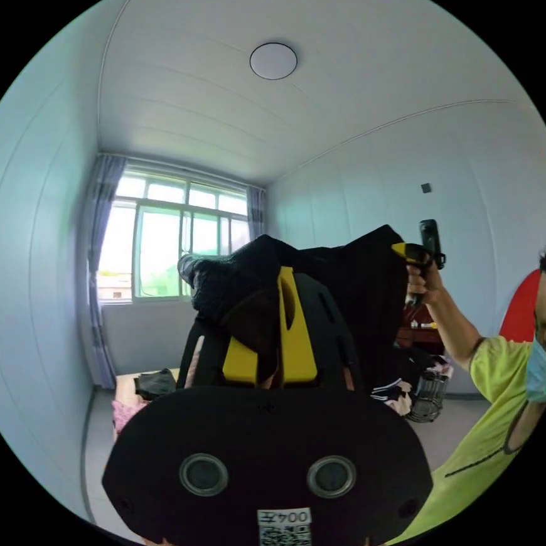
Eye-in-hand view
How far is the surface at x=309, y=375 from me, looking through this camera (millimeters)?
Somewhere near 62mm.
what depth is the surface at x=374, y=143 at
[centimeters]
I'd say 174.6cm.
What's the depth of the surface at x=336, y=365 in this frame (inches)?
About 2.6in from the camera.
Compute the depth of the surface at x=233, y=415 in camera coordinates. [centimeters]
4.3cm.
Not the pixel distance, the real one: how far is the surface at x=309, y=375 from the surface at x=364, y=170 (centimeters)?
approx 262.4cm
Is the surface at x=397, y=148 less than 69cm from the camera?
no
